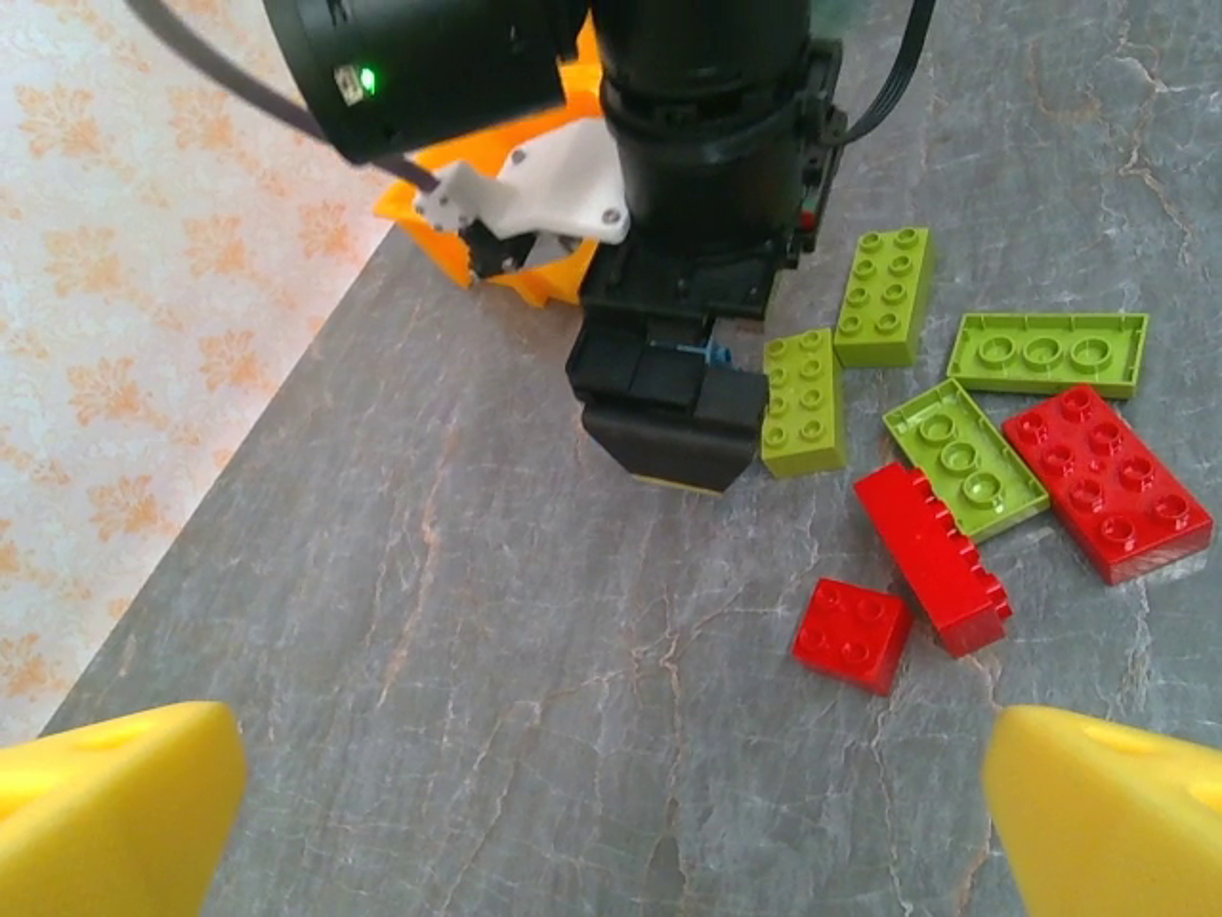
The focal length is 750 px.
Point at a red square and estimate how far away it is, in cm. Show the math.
Position in the image: (852, 631)
Endpoints: (803, 616), (903, 650)
Size in the image = sqrt((903 - 803)^2 + (650 - 616)^2) = 106 px
Real size: about 3.6 cm
Depth = focal length * real size / size in the image = 750 * 3.6 / 106 = 25.5 cm
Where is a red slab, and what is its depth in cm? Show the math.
Position in the image: (1108, 482)
Endpoints: (1046, 400), (1170, 563)
Size in the image = sqrt((1170 - 1046)^2 + (563 - 400)^2) = 205 px
Real size: about 6.7 cm
Depth = focal length * real size / size in the image = 750 * 6.7 / 205 = 24.5 cm
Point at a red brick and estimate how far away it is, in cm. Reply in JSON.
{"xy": [932, 554], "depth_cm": 25.2}
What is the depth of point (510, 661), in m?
0.36
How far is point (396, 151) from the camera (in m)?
0.19
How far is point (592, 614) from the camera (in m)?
0.35
